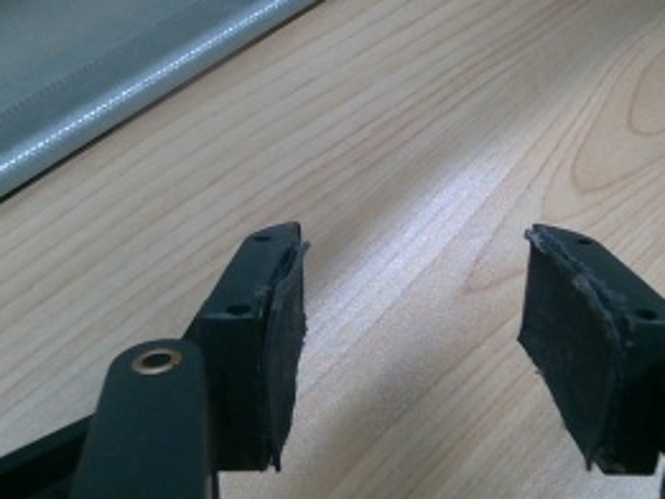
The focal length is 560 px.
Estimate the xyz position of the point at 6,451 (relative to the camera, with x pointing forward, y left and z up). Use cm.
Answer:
(12.9, 7.3, -4.6)

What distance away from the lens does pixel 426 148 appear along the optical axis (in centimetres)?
16.5

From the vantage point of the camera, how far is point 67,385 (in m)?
0.136

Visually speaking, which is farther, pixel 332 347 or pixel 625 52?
pixel 625 52

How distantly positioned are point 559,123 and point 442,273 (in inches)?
2.57

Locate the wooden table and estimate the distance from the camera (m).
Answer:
(615, 98), 0.170 m

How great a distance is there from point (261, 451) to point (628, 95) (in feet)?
0.525

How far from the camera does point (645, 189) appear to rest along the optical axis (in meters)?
0.153

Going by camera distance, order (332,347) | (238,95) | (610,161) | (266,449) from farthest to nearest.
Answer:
(238,95) → (610,161) → (332,347) → (266,449)

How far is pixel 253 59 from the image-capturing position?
186 mm

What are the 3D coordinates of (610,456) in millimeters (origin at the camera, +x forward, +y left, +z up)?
(74, -38, -28)

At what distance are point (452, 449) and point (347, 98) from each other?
0.359ft

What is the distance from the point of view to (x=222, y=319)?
0.238 feet

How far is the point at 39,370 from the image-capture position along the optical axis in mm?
138

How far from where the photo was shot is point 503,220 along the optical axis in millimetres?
151

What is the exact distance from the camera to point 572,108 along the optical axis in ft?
0.555

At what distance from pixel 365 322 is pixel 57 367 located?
0.076 metres

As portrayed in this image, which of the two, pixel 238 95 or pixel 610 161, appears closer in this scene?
pixel 610 161
